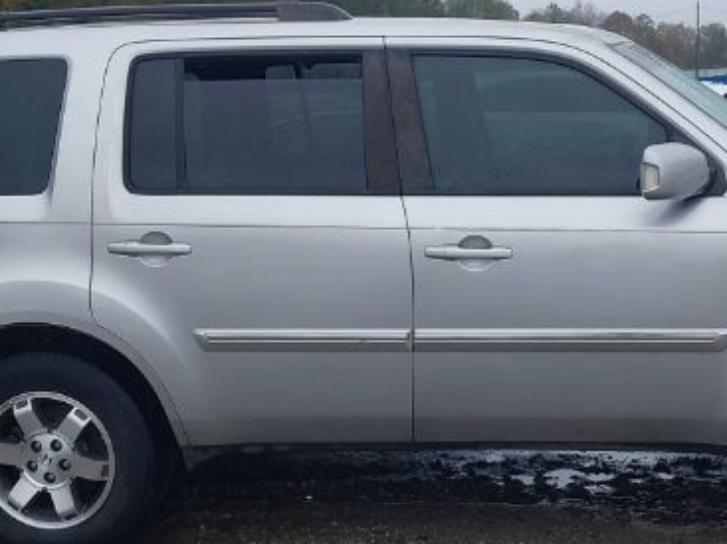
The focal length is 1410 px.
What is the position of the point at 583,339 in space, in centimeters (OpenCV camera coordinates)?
(73, 22, 462)

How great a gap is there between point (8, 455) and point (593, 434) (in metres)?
2.05

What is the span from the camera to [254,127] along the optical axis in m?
4.93

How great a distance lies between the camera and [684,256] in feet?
15.0

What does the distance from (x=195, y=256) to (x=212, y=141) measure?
1.38 feet

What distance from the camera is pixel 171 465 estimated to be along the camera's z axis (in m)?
5.15

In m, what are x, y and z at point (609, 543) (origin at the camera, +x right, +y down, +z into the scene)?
(0.88, 0.97, 5.02)

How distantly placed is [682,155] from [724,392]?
808mm

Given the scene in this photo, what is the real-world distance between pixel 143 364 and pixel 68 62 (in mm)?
1115

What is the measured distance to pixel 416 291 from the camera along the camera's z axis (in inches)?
185

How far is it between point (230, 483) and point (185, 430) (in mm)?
1142

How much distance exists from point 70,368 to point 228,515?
102 centimetres

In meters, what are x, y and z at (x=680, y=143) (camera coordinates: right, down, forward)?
(1.05, -0.43, 4.63)

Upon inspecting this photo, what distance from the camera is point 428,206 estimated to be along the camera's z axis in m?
4.72

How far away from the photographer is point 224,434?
495 cm

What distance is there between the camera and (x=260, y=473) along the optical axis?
6.16m

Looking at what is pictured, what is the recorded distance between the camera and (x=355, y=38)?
4.94 metres

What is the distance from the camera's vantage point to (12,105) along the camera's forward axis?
16.7 feet
